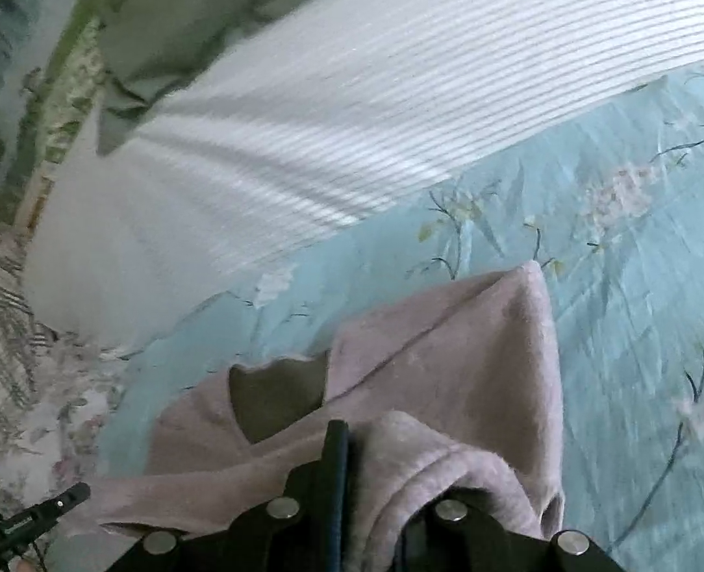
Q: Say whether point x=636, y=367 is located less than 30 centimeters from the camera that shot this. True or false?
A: true
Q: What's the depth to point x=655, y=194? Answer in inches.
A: approx. 8.1 inches
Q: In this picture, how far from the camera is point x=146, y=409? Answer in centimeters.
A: approx. 53.4 centimeters
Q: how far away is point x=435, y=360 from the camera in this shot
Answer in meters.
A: approx. 0.236 meters
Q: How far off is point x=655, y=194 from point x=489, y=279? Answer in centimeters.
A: approx. 13.5 centimeters
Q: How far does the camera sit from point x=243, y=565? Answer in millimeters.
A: approx. 58 millimeters
